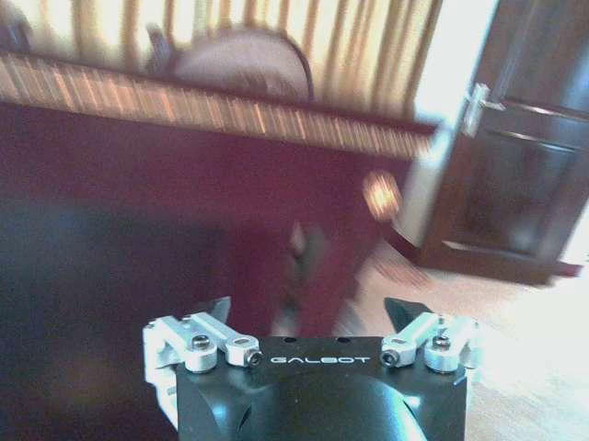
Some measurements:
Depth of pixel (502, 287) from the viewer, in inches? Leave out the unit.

78.6

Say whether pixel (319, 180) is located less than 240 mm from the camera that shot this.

no

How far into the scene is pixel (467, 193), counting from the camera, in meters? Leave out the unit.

1.914

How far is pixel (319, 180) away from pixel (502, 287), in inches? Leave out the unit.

78.9

